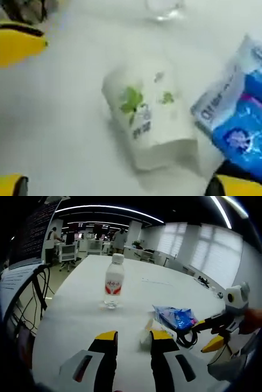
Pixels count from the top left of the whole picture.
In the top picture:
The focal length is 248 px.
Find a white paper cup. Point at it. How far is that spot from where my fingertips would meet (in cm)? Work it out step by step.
Where the fingertips would meet: pixel (132, 163), depth ≈ 12.8 cm
White paper cup: pixel (148, 110), depth ≈ 18.4 cm
Ahead = object depth - fingertip depth = 18.4 - 12.8 = 5.6 cm
Right of the fingertips ≈ 1.7 cm
Down from the fingertips ≈ -1.9 cm
Distance = √(ahead² + right² + down²) = √(5.6² + 1.7² + (-1.9)²) = 6.2 cm
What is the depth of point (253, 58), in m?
0.214
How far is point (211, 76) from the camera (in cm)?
25.3
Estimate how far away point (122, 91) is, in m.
0.206
